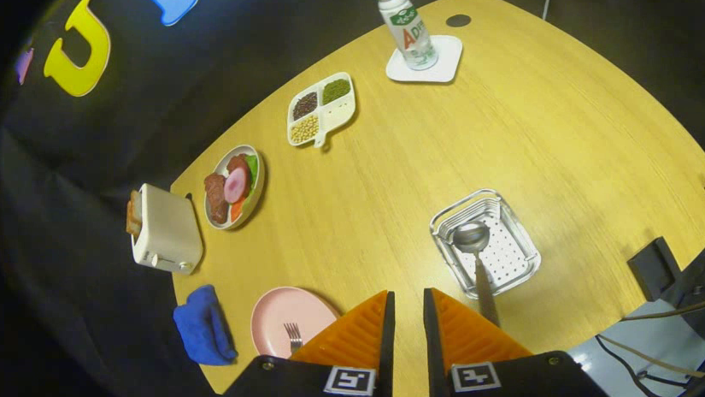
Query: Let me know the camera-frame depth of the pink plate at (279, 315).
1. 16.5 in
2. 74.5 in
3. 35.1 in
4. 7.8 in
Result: 1
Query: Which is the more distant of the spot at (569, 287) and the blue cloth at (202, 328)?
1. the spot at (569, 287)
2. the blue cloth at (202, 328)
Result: 2
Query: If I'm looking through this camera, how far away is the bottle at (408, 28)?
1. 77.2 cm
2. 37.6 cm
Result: 2
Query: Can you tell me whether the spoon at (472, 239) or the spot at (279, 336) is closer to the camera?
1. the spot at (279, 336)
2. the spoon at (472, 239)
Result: 2
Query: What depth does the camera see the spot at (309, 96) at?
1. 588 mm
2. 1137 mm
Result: 1
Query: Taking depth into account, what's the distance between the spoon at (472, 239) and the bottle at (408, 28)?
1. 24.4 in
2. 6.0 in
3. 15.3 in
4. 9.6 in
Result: 3
